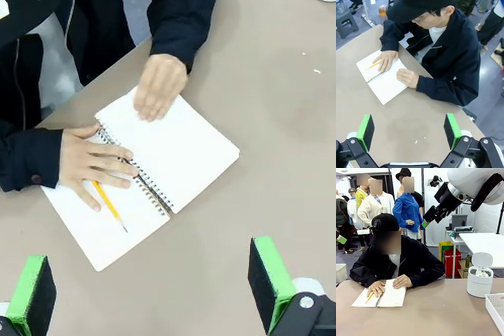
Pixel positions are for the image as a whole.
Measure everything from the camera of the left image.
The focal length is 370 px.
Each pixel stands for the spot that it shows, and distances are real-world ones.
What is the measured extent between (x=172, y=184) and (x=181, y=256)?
11.3 centimetres

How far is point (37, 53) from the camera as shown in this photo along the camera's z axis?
2.004 ft

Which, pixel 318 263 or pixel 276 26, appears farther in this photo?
pixel 276 26

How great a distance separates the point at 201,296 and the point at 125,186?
206 millimetres

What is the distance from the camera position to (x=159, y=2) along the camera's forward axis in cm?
63.8

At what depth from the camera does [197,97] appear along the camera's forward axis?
621mm

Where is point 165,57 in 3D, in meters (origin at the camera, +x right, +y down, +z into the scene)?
(-0.002, -0.179, 0.577)

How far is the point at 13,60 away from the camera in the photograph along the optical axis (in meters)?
0.58

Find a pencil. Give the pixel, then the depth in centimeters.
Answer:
(108, 203), 57.3 centimeters

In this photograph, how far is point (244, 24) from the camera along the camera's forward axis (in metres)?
0.66

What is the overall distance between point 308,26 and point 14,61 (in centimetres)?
56.2

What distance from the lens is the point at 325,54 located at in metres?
0.64

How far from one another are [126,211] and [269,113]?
0.952ft

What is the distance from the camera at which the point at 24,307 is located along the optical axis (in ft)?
0.33

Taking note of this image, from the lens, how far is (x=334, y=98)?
610 mm

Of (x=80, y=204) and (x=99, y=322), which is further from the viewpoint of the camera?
(x=80, y=204)

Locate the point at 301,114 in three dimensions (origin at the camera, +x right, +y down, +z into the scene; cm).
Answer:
(23.2, -8.8, 60.4)

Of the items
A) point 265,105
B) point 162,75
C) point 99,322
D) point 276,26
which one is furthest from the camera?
point 276,26
